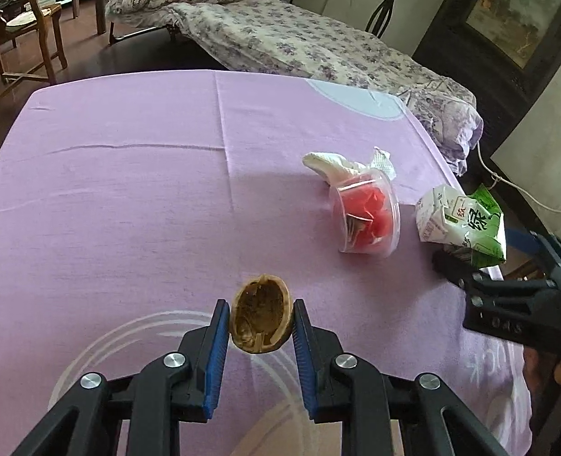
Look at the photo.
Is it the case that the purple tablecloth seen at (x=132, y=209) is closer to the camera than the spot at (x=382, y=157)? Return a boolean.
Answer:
true
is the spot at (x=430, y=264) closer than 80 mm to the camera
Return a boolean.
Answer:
false
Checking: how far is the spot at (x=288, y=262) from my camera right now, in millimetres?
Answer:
Its depth is about 169 mm.
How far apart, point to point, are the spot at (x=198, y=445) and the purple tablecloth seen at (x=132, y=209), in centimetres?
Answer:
I'd say 14.4 cm.
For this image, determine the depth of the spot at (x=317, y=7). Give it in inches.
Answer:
Somewhere near 50.0 in.
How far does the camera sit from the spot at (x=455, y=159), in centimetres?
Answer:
Maybe 60.9 cm.
